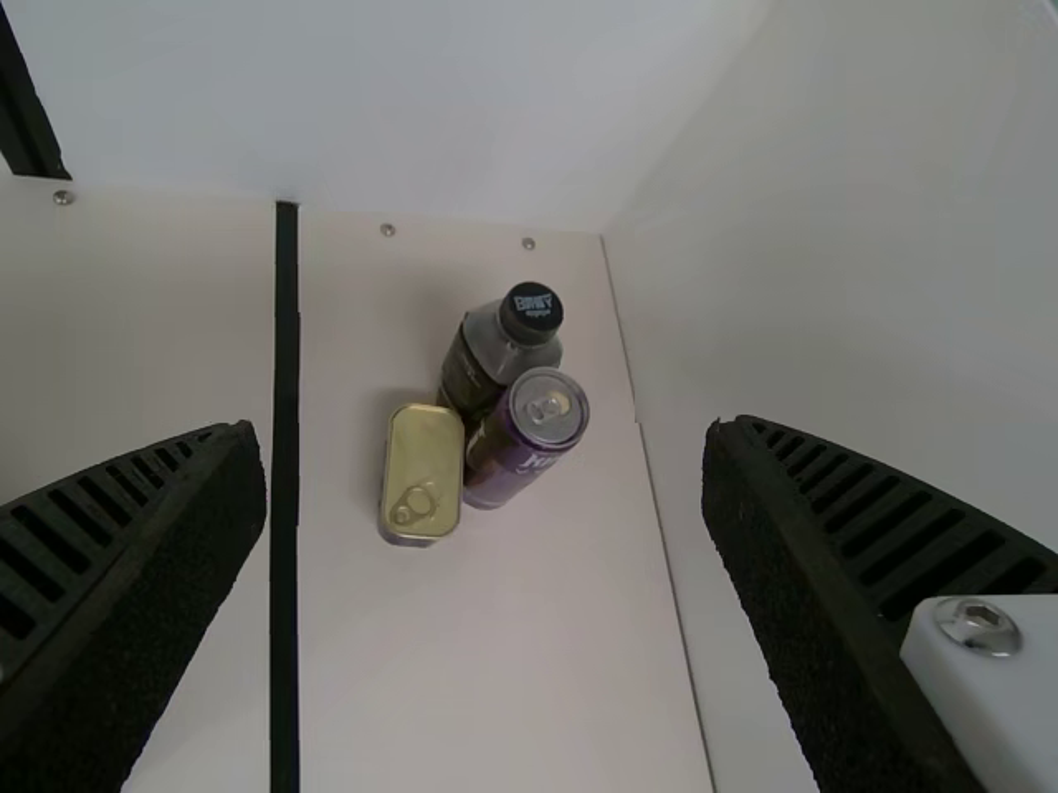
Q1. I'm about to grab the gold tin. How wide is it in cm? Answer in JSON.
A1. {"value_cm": 5.5}

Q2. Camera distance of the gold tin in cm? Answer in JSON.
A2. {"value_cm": 48.0}

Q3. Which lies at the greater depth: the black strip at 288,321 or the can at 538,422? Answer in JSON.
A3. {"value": "black strip"}

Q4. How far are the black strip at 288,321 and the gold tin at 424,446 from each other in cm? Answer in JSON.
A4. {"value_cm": 16.6}

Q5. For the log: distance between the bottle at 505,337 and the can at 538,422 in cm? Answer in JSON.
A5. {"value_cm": 6.5}

